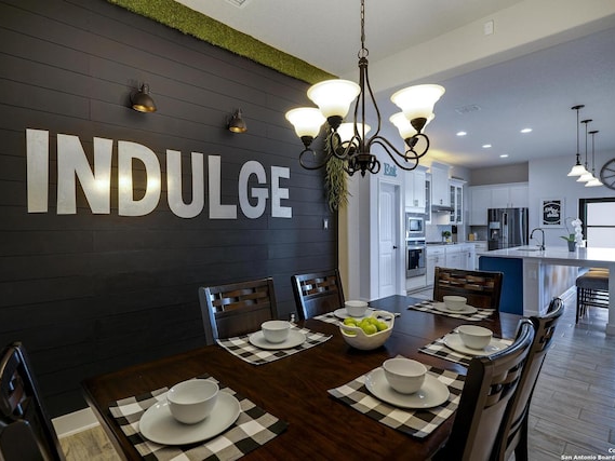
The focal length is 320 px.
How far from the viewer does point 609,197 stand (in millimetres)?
7062

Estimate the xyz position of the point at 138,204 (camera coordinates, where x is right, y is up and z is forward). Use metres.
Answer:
(-1.19, 0.18, 2.29)

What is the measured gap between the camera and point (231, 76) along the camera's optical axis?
288 cm

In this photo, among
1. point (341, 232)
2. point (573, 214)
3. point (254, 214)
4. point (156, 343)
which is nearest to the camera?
point (156, 343)

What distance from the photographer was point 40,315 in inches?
76.1

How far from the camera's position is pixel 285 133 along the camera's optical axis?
10.8 ft

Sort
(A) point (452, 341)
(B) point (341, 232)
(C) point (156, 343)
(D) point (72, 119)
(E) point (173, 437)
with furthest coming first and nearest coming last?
1. (B) point (341, 232)
2. (C) point (156, 343)
3. (D) point (72, 119)
4. (A) point (452, 341)
5. (E) point (173, 437)

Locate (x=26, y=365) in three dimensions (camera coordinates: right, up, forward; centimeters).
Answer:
(-76, -37, 88)

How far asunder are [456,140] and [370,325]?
19.0ft

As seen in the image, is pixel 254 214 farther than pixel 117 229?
Yes

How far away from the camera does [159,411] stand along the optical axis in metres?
0.92

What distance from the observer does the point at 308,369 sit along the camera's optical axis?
1.21 meters

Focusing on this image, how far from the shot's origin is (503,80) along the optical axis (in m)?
3.58

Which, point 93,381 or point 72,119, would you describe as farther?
point 72,119

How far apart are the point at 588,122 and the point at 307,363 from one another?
6.17m

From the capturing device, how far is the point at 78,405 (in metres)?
2.07

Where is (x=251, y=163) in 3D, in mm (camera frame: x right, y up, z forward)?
(-517, 618, 2985)

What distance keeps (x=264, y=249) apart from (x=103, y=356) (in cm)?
149

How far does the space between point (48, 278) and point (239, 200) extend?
1449mm

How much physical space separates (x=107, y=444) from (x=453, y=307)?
2.22 m

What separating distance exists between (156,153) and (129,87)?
1.54 ft

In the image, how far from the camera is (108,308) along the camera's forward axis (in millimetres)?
2184

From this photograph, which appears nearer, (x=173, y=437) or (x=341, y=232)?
(x=173, y=437)
